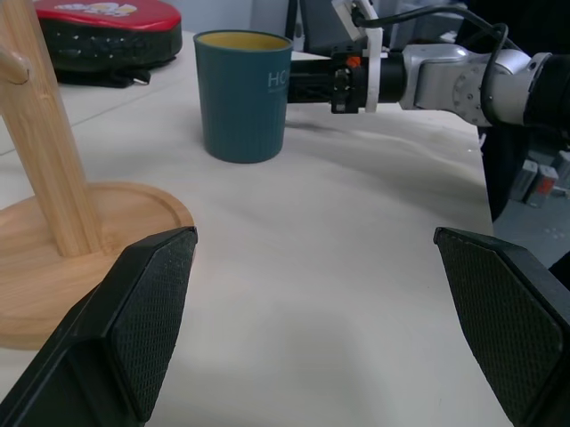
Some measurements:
[request] What is the distance between the camera and the surface at [148, 362]? Tell me briefly.
[reply] About 6.9cm.
[request] How far from the camera would you say the surface at [296, 171] is? Tell me briefly.
[reply] Approximately 31.2cm.
[request] So how far away from us is the surface at [28, 41] in this picture? Tell me briefly.
[reply] Roughly 13.5cm from the viewpoint.
[request] In terms of depth, which comes first from the camera: the surface at [256, 213] or the surface at [312, 167]? Tell me briefly.
[reply] The surface at [256, 213] is closer.
[request] Under 29cm from the camera, the surface at [40, 108]? Answer yes or no.
[reply] Yes.
